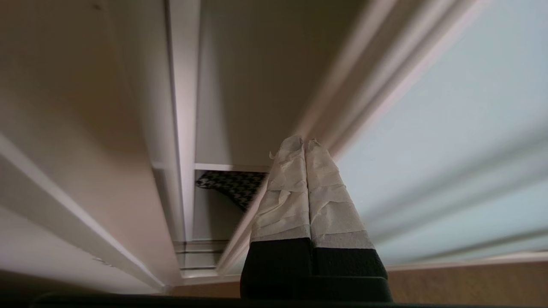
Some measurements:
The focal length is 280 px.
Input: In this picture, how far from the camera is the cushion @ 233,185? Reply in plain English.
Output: From the look of it, the cushion @ 233,185 is 85.0 centimeters from the camera.
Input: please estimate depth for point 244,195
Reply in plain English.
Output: Measured from the camera, point 244,195 is 84.9 centimeters away.
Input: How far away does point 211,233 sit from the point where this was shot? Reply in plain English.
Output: Point 211,233 appears at a camera distance of 81.8 centimeters.
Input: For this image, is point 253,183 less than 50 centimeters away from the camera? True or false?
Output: False
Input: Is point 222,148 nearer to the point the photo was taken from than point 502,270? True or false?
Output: True
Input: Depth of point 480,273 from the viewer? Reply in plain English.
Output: The camera sees point 480,273 at a depth of 107.9 centimeters.
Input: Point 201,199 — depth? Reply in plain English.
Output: The depth of point 201,199 is 84.2 centimeters.
